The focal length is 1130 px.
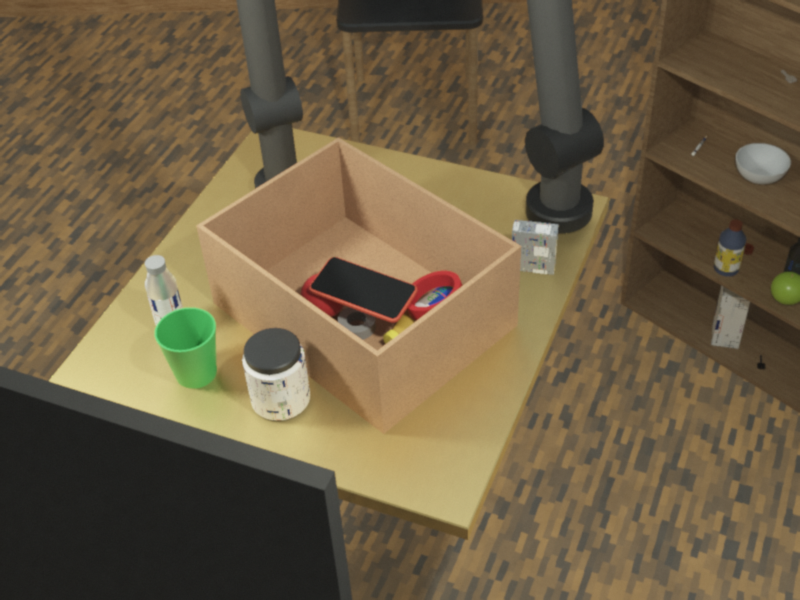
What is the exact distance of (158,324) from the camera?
1.700m

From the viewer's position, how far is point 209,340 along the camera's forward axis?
167.5 cm

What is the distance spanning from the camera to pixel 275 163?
1.982 metres

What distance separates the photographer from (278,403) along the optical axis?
165.3cm

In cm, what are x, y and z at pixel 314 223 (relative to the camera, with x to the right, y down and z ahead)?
(-14.7, -13.2, 194.8)

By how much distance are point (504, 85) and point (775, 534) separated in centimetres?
189.4

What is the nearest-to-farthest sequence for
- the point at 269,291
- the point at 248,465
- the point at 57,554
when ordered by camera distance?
the point at 248,465, the point at 57,554, the point at 269,291

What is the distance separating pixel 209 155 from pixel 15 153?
65.2 centimetres

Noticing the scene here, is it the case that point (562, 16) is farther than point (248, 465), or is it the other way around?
point (562, 16)

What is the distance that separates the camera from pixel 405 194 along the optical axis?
71.82 inches

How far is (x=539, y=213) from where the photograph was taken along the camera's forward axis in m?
1.942

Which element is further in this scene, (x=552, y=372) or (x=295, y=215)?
(x=552, y=372)

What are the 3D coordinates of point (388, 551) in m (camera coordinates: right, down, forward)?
(-0.026, 0.579, 2.610)

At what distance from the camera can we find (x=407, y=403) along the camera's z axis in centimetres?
166.8

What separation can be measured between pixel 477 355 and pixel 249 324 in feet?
1.203

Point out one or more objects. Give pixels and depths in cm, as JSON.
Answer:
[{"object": "jar", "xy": [276, 374], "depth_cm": 161.6}, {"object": "box", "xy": [536, 245], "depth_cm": 184.5}]

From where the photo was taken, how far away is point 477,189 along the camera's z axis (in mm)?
2048

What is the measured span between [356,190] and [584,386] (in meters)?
1.220
